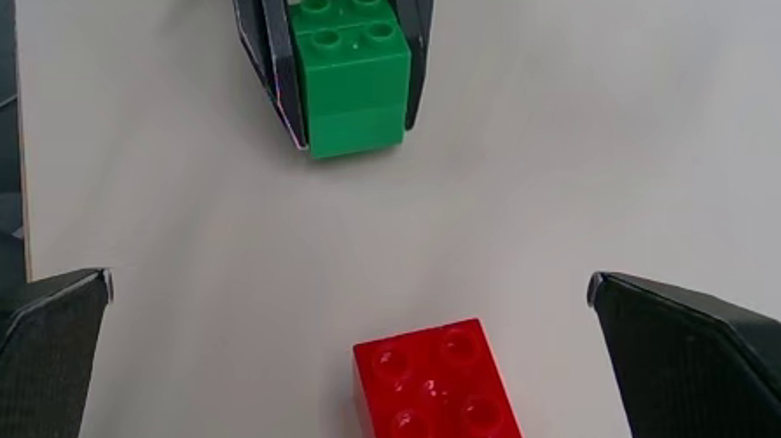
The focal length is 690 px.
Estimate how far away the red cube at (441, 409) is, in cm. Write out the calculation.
Actual size: about 3.1 cm
Endpoints: (365, 427), (506, 395)
Apparent size = sqrt((506 - 365)^2 + (427 - 395)^2) = 145 px
Depth = focal length * actual size / apparent size = 690 * 3.1 / 145 = 14.8 cm
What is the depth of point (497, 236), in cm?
20.8
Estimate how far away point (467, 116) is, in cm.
23.3
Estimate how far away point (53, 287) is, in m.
0.088
